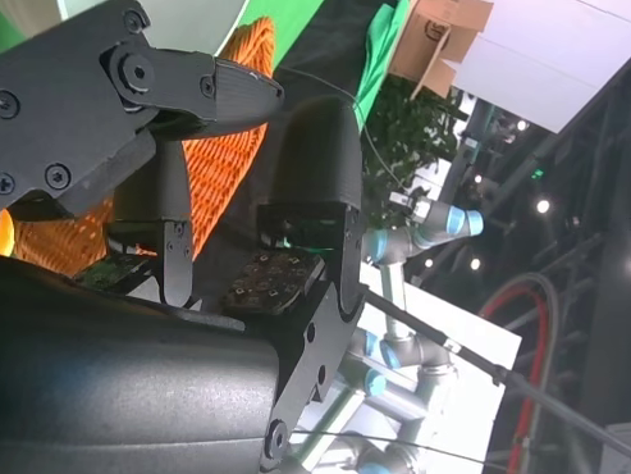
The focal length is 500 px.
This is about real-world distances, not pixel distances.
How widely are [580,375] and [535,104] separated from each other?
2013 mm

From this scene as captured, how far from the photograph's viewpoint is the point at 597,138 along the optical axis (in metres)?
4.529

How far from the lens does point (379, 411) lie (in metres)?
1.637

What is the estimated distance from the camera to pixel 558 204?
472.7 cm

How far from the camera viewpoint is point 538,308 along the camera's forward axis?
433.5cm

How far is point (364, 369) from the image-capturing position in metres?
1.435

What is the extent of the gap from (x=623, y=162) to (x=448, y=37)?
2578 mm

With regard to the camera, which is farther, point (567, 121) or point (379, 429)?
point (567, 121)

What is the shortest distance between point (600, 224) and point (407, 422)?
309.6cm

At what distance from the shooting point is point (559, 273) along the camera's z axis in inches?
168.22

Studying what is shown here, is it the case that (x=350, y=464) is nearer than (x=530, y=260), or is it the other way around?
(x=350, y=464)

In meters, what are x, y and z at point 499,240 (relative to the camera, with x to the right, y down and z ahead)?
(1.948, 0.033, 5.394)

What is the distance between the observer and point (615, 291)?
3.445 metres

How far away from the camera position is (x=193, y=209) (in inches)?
18.84

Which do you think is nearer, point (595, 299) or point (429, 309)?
point (429, 309)

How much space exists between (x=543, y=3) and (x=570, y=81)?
0.409 meters

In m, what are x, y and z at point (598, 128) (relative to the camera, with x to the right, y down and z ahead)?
(2.536, -0.974, 4.581)
